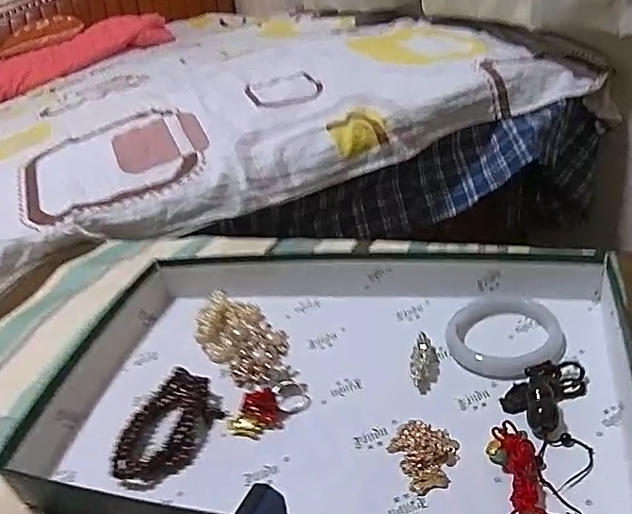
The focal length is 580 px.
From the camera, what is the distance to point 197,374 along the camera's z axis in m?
0.357

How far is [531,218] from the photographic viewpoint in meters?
1.079

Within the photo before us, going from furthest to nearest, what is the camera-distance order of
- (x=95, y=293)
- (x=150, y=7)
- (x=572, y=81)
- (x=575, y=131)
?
(x=150, y=7), (x=575, y=131), (x=572, y=81), (x=95, y=293)

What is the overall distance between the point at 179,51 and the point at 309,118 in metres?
0.983

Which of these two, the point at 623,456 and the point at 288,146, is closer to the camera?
the point at 623,456

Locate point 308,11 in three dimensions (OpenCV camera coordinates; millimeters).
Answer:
(-56, -721, 1605)

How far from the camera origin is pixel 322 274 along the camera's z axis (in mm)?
398

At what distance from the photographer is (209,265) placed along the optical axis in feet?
1.386

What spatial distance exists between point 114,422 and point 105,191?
0.430 metres

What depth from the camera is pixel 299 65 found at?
3.145 feet

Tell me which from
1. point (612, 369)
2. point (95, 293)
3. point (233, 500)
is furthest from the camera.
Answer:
point (95, 293)

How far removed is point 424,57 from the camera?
931 mm

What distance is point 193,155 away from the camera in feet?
2.462

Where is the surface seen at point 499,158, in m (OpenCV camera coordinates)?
(0.262, -0.148, 0.811)

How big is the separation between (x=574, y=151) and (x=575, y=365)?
0.773m

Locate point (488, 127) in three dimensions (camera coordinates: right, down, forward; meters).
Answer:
(0.249, -0.198, 0.826)

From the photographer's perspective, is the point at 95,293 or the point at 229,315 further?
the point at 95,293

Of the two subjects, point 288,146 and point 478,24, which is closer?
point 288,146

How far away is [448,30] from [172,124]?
58.8 centimetres

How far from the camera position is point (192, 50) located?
60.25 inches

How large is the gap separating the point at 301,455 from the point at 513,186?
70.9cm

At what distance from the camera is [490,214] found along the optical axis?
92.0 cm

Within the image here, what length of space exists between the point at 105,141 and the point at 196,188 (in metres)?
0.192
